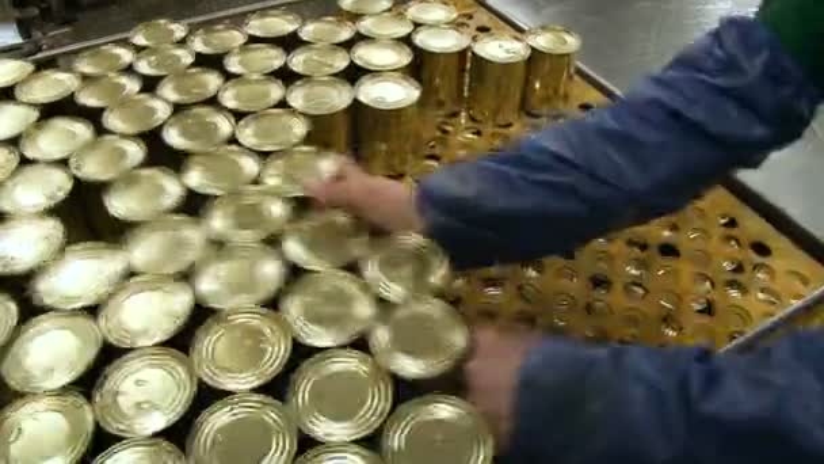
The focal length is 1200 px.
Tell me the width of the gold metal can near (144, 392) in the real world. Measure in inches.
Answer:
3 inches
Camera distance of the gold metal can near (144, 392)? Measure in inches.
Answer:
33 inches
